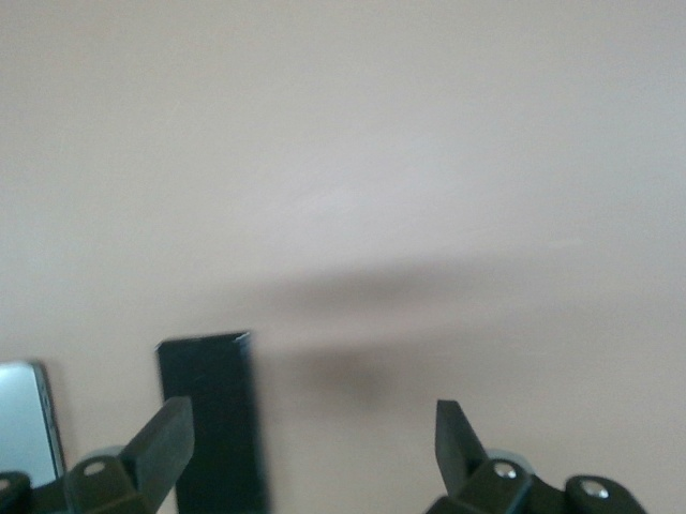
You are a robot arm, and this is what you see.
> How far should the end effector advance along its axis to be level with the laptop seen at (21, 423) in cm? Tell me briefly.
Still 14.4 cm.
> Say whether the arm needs to shift left or right to align with the phone seen at (215, 423). Tell me briefly.
Left, I think.
> what's the side-to-side gap from the fingers to the laptop seen at (21, 423)
(in cm) Reply in plain English.
23.5 cm to the left to line up with the laptop seen at (21, 423).
> how much up/down does the arm need to go, in the gripper frame, to face the phone seen at (215, 423) straight on
(in cm) Tell me briefly.
You need 8.3 cm down.
> tcp to the phone seen at (215, 423) along the approach axis, how far
(in cm) Tell me briefly.
Estimated 14.2 cm.
